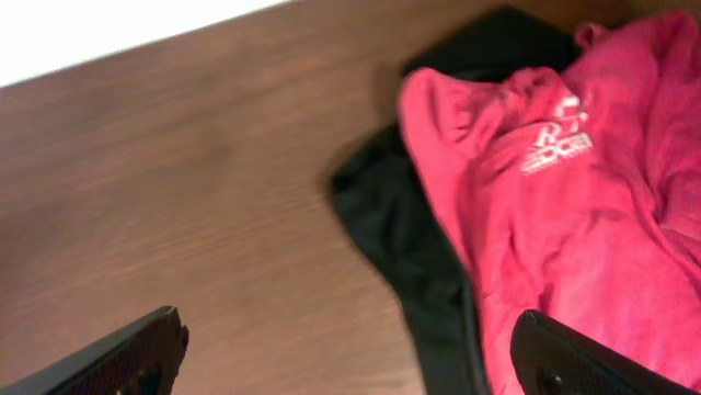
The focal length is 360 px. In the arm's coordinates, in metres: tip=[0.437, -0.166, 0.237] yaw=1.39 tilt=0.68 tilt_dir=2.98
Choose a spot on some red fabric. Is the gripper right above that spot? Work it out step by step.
Red fabric: pixel (555, 155)
Spot straight below the gripper: (350, 300)
Gap right in the image ≈ 0.189 m
Gap up in the image ≈ 0.131 m
Image right, in the arm's axes = (cos(yaw), sin(yaw)) = (cos(1.39), sin(1.39)) = (0.180, 0.984)
Image up, in the arm's axes = (-sin(yaw), cos(yaw)) = (-0.984, 0.180)
Move = gap right · image right + gap up · image up = 0.189 · (0.180, 0.984) + 0.131 · (-0.984, 0.180) = (-0.095, 0.210) m
Goal = tip + move = (0.437, -0.166) + (-0.095, 0.210) = (0.342, 0.044) m
Length of the move = √((-0.095)² + 0.210²) = 0.230 m
Lined up (within 0.02 m)? 0.230 ≥ 0.02, so no
